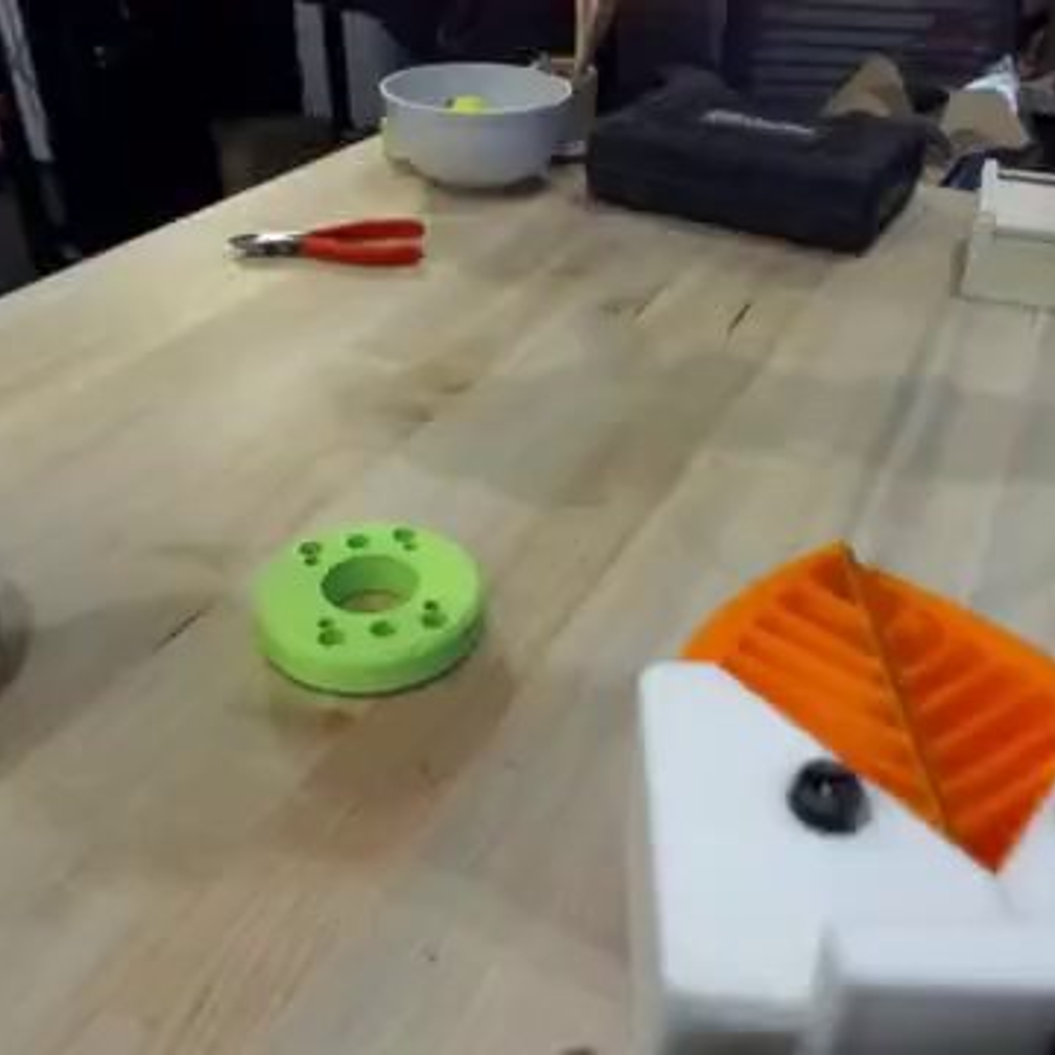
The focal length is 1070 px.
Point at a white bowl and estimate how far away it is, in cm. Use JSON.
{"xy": [470, 147], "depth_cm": 81.6}
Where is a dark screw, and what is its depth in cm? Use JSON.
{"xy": [827, 792], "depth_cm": 11.0}
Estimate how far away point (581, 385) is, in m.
0.61
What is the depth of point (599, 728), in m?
0.39
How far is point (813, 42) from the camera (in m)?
1.59
